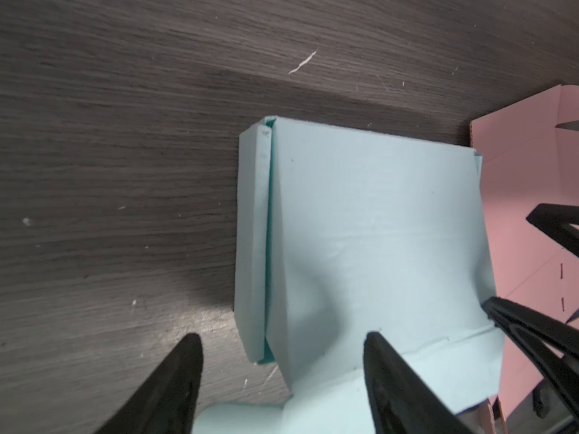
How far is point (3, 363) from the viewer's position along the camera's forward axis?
0.368 ft

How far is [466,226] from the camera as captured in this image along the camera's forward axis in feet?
0.506

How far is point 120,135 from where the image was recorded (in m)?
0.118

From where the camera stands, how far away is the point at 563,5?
0.262 meters

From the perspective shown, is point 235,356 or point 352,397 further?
point 235,356

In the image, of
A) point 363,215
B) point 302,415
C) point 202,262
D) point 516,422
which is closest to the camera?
point 302,415

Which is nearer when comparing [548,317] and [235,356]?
[548,317]

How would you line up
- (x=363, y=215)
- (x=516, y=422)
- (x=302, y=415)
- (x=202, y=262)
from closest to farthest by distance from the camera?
(x=302, y=415), (x=363, y=215), (x=202, y=262), (x=516, y=422)

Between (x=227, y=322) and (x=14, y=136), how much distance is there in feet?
0.432

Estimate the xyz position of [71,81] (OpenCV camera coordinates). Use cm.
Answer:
(-9.7, -5.7, 10.7)

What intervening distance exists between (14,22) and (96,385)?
0.159 metres

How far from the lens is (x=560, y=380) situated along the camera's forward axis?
0.134 metres

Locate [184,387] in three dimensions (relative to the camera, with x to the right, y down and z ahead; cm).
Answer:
(-3.4, 5.1, 8.3)

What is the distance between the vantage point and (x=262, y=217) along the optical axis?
4.29 inches

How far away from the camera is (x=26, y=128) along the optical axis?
0.103 m

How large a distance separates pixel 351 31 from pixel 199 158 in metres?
0.125

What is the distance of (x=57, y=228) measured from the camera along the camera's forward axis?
0.113 meters

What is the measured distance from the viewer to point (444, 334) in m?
0.133

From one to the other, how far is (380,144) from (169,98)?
0.359 ft

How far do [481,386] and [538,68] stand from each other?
29.1 centimetres

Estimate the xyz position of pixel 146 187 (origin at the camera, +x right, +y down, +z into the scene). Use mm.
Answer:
(-73, -14, 126)

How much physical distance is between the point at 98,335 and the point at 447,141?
10.59 inches

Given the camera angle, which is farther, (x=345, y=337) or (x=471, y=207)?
(x=471, y=207)
